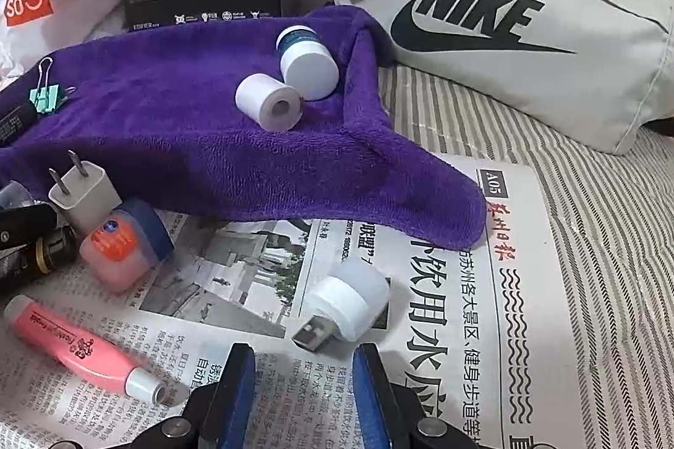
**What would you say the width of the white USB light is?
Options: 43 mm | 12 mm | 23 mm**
23 mm

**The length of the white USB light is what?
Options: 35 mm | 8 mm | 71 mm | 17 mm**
35 mm

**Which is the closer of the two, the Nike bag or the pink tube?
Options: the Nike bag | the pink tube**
the pink tube

